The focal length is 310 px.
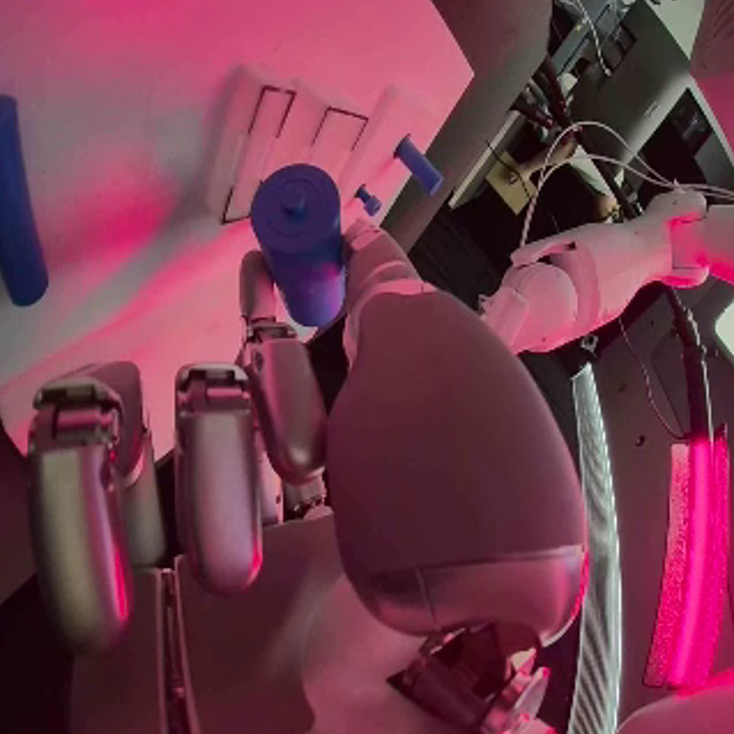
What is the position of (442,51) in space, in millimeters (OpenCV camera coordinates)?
(64, -191, 186)

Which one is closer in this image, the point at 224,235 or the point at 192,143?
the point at 192,143

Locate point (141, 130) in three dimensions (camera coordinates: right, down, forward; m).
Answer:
(-0.073, -0.062, 0.072)

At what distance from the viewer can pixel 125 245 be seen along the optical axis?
9.7 centimetres

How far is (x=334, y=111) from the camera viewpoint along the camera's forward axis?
12.0 cm

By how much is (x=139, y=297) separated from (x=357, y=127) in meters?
0.132

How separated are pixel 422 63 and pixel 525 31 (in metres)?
0.270

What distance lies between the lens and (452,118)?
1.033 feet

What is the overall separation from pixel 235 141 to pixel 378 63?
0.101m

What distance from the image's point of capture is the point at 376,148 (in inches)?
8.22

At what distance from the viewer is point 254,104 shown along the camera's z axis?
0.092 metres

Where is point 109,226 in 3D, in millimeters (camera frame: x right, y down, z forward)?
(-95, -41, 85)

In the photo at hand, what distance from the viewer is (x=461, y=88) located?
0.858 ft

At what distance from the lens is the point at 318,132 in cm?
12.2

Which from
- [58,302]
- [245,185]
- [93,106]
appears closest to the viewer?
[93,106]

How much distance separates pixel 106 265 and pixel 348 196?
17.7 centimetres

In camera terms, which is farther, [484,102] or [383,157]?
[484,102]

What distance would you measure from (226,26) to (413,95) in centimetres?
17.0

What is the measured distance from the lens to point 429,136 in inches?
11.03

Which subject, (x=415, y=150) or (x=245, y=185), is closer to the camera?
(x=245, y=185)

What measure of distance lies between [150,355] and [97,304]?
6.5cm

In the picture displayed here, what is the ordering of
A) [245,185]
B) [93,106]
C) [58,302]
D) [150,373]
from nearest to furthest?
[93,106]
[58,302]
[245,185]
[150,373]

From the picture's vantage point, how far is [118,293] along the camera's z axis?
0.109 m
